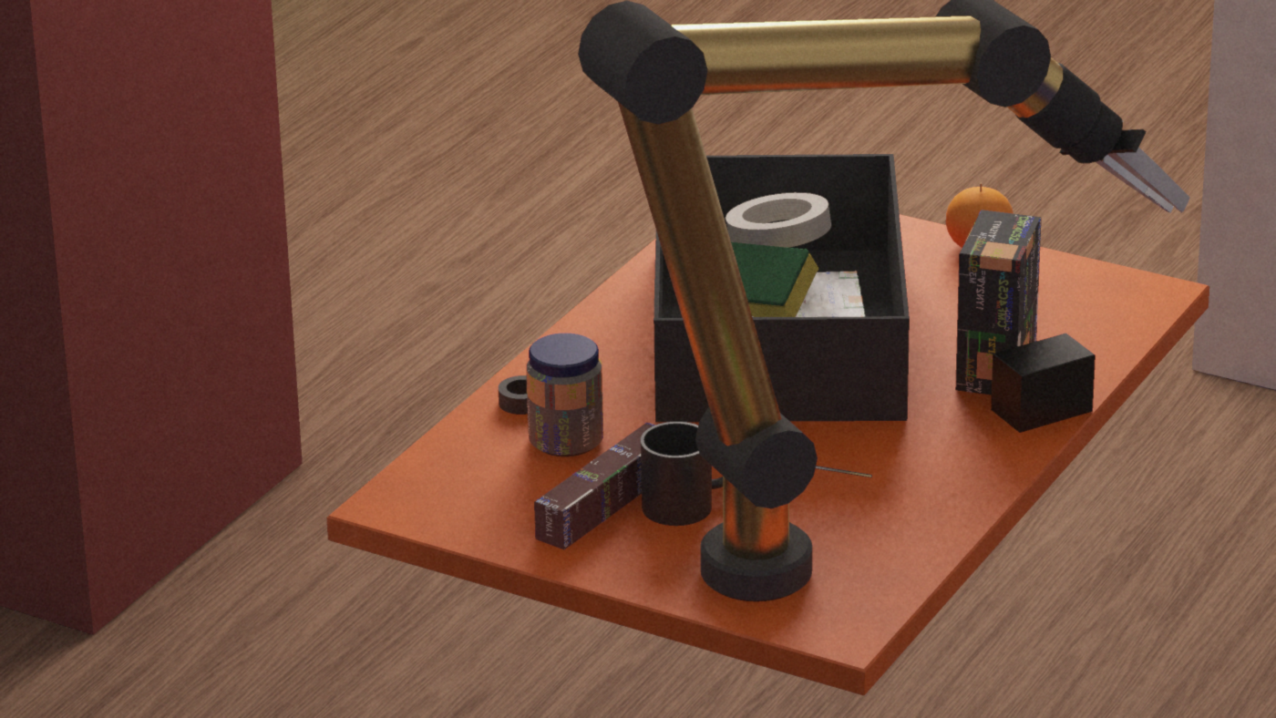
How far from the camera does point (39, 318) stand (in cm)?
509.1

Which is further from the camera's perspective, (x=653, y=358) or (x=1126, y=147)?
(x=653, y=358)

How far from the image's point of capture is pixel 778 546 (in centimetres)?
371.1

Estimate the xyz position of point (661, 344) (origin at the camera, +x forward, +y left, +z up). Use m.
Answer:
(3.967, -0.024, 0.014)

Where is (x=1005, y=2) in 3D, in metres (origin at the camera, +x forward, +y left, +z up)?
(7.125, -0.674, 0.654)

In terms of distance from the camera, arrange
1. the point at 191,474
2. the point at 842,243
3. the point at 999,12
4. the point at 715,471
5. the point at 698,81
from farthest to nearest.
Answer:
the point at 191,474, the point at 842,243, the point at 715,471, the point at 999,12, the point at 698,81

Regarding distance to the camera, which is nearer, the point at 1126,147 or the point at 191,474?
the point at 1126,147

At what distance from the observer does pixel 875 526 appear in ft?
12.555

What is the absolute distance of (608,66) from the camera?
3403 mm

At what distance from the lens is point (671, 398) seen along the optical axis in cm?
399.8

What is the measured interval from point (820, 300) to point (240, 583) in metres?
1.512

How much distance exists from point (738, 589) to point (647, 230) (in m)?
2.683

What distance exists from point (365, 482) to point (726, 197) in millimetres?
1489

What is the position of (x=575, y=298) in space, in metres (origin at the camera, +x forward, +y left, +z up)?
(6.147, 0.099, 0.096)

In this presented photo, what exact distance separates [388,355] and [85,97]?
1093mm

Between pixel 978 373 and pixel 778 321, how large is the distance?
0.235 meters

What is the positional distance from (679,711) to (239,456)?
0.814m

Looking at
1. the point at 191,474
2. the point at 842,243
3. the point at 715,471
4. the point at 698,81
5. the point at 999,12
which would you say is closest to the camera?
the point at 698,81

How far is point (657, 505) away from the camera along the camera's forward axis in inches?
150.71

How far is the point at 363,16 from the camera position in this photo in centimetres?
711.3

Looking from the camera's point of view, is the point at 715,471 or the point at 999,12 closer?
the point at 999,12

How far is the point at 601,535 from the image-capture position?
3820 mm

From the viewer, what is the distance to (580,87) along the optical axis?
683.4 centimetres
